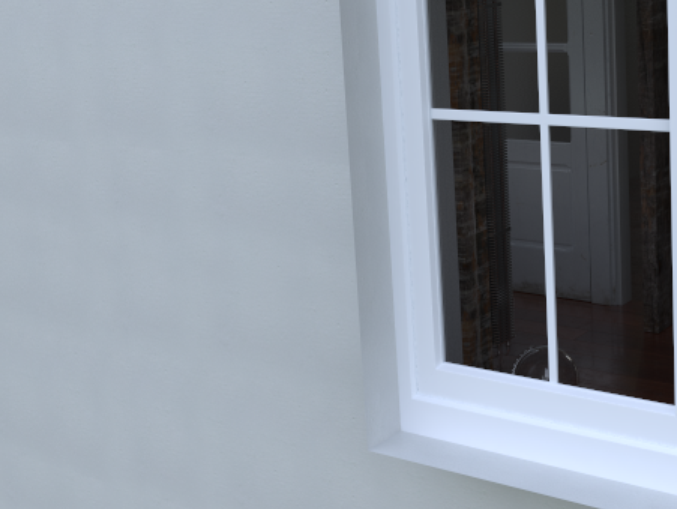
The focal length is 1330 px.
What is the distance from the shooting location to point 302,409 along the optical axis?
3397 millimetres

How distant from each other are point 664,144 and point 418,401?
2913mm

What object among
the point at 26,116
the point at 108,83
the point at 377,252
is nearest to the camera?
the point at 377,252

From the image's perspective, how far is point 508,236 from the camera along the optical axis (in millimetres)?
4720

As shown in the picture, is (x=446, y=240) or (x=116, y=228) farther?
(x=446, y=240)

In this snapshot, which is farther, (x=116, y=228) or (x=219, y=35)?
(x=116, y=228)

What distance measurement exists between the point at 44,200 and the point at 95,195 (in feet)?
0.74

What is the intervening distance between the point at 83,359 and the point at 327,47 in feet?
4.43

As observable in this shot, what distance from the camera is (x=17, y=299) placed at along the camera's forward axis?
13.2 feet

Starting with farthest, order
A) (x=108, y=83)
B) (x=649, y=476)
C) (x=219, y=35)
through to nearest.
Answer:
(x=108, y=83)
(x=219, y=35)
(x=649, y=476)

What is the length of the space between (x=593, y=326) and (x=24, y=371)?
2690mm

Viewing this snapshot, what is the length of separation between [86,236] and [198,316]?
45 centimetres

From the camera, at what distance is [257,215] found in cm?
333

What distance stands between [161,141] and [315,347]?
2.25ft

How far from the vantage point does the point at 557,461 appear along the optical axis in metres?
2.79

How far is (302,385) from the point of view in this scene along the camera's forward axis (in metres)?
3.38

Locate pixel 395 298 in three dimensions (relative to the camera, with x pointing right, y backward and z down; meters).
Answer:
(0.13, -2.95, 0.09)

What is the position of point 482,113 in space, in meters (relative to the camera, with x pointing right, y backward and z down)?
(0.30, -2.74, -0.29)

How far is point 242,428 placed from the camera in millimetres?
3548

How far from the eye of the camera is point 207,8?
3.27 meters

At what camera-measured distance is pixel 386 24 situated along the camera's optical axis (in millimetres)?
2786

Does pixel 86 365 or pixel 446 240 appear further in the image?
pixel 446 240

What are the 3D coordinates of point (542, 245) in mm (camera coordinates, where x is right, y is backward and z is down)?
(950, -6240, -45)
